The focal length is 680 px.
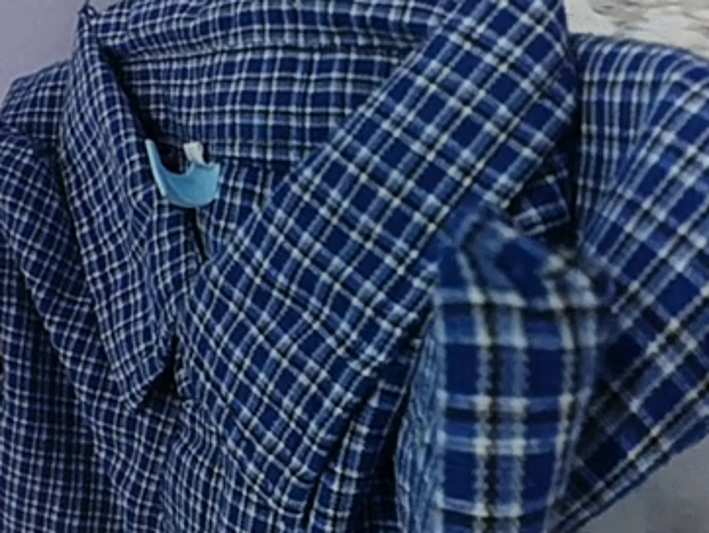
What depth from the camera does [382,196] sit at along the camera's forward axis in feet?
0.374

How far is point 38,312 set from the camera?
0.638 ft

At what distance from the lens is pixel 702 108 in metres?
0.082

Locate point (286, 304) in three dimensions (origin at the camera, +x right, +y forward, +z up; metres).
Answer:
(-0.012, 0.124, -0.007)

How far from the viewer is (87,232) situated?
19.2 cm

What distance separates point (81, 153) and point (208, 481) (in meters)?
0.105

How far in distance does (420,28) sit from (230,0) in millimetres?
55

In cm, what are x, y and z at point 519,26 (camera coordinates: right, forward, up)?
(2.7, 10.6, 4.0)

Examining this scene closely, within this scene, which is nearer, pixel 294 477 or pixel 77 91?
pixel 294 477

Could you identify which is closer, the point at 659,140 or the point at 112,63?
the point at 659,140

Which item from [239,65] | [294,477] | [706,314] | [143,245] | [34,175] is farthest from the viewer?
[34,175]

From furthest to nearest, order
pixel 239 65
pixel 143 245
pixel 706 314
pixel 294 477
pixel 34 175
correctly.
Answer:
pixel 34 175
pixel 143 245
pixel 239 65
pixel 294 477
pixel 706 314

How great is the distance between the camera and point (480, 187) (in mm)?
108

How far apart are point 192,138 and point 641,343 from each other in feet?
0.398

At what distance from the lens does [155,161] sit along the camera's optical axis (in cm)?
16.6

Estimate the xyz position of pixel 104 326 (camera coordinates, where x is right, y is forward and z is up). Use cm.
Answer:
(-7.3, 18.8, -1.8)

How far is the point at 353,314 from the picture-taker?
11.6 centimetres

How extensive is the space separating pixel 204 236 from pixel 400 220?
6.4cm

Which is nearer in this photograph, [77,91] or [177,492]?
[177,492]

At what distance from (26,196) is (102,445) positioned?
0.078 metres

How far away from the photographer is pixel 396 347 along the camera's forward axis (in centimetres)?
11.2

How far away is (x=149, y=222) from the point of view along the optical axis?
6.56 inches

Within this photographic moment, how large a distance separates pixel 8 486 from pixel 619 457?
196 millimetres
